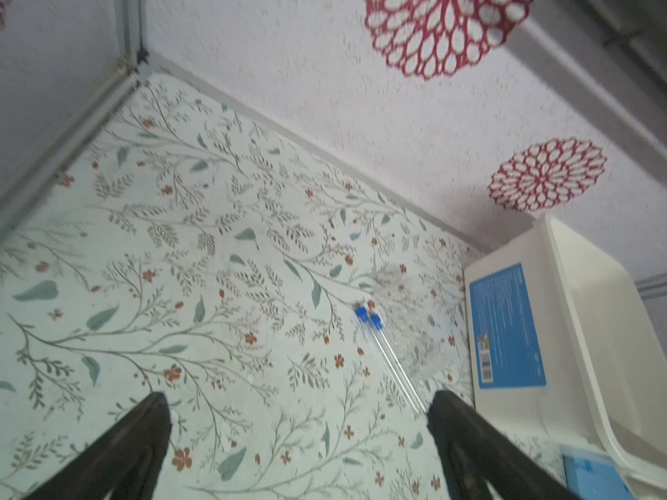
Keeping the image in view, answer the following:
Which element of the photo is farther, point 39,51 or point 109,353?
point 39,51

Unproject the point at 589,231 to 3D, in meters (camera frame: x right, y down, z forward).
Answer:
(0.545, -0.038, 0.666)

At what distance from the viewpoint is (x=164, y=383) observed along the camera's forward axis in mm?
275

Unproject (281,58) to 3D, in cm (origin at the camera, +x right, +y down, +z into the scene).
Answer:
(-8.6, -28.7, 44.1)

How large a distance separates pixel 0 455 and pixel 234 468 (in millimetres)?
194

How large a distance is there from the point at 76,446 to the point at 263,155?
0.41 metres

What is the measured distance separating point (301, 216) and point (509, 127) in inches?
14.79

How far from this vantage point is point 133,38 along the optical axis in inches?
16.37

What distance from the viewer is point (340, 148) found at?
0.56 m

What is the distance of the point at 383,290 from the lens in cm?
48.2

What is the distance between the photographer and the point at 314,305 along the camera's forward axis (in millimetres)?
402

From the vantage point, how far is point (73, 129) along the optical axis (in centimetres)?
34.6

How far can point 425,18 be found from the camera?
38.8 cm

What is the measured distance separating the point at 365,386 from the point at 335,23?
482 millimetres

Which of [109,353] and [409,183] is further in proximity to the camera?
[409,183]

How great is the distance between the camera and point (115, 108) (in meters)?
0.37

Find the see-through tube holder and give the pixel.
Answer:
(417, 347)

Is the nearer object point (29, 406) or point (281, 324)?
point (29, 406)
